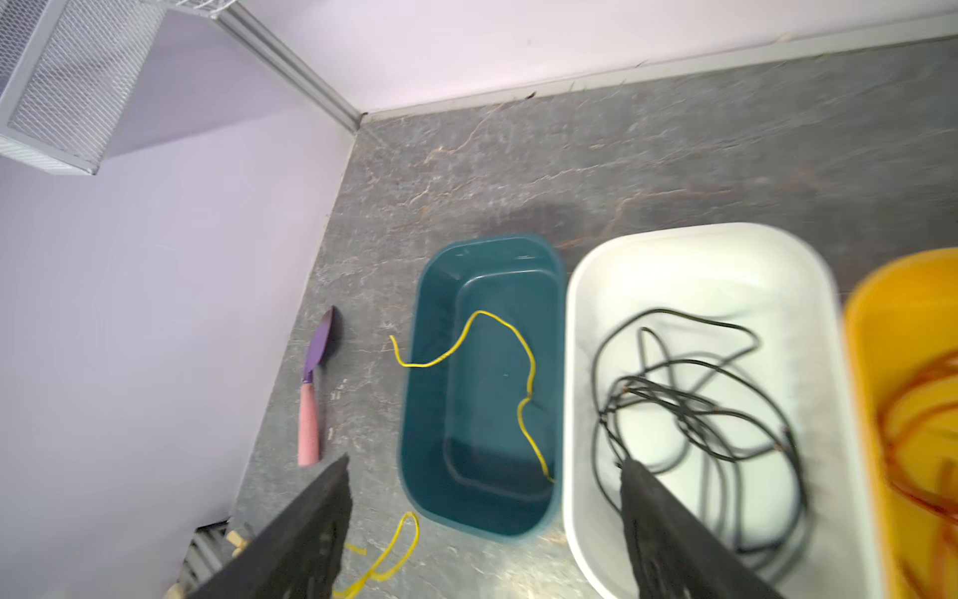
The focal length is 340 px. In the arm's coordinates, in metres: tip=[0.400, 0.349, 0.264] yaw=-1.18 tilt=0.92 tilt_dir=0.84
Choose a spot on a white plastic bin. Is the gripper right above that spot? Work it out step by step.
White plastic bin: pixel (740, 273)
Spot straight below the gripper: (617, 433)
Offset right in the image ≈ 0.110 m
Offset up in the image ≈ 0.114 m
Image right, in the arm's axes = (cos(yaw), sin(yaw)) = (cos(-1.18), sin(-1.18)) = (0.381, -0.925)
Image up, in the arm's axes = (-sin(yaw), cos(yaw)) = (0.925, 0.381)
Move = offset right · image right + offset up · image up = 0.110 · (0.381, -0.925) + 0.114 · (0.925, 0.381) = (0.147, -0.058) m
New position = tip + move = (0.400, 0.349) + (0.147, -0.058) = (0.547, 0.291) m
Distance to move = √(0.147² + (-0.058)²) = 0.158 m
Lined up (within 0.02 m)? 0.158 ≥ 0.02, so no
